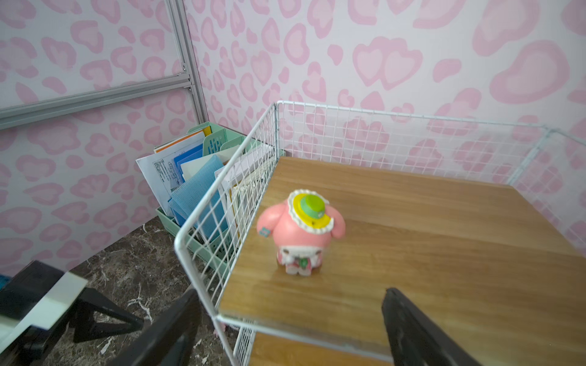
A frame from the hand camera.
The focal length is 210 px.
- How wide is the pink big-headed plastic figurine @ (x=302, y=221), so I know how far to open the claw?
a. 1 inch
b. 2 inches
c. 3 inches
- b
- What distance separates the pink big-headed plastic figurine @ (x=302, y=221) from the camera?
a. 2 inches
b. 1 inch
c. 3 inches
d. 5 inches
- d
